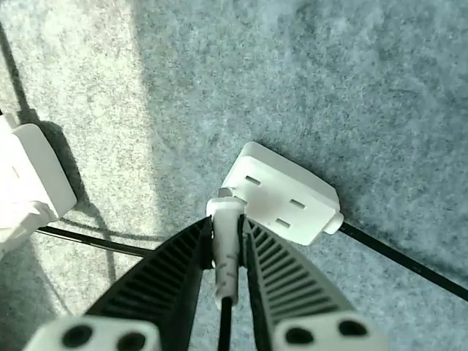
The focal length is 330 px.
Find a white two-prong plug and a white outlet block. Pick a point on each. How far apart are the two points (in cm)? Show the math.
White two-prong plug: at (225, 213), depth ≈ 13.3 cm
White outlet block: at (289, 196), depth ≈ 14.2 cm
Gap across the image ≈ 2.8 cm
Depth gap = 14.2 - 13.3 = 0.9 cm
Straight-line distance = √(gap across the image² + depth gap²) = √(2.8² + 0.9²) = 2.9 cm
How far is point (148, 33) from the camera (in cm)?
14.6
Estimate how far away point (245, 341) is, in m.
0.21
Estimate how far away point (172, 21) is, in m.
0.14
